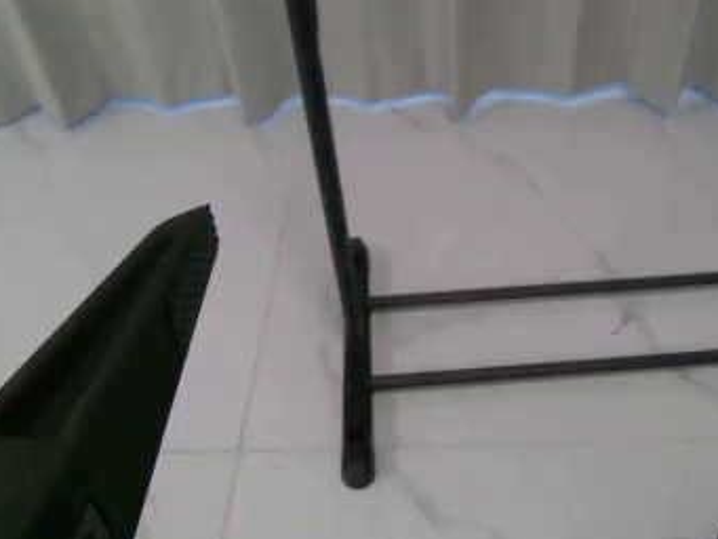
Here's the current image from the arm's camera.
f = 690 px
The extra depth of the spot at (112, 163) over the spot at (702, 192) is 20 centimeters.
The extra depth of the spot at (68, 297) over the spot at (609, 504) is 32 centimeters.
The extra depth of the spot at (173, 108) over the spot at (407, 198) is 27 centimeters.
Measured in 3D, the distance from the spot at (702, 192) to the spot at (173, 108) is 108 centimeters.
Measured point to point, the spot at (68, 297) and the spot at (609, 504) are 84 centimeters apart.
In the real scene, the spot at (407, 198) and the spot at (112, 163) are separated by 59 centimeters, point to point.
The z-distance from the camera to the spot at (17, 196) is 130 centimeters.
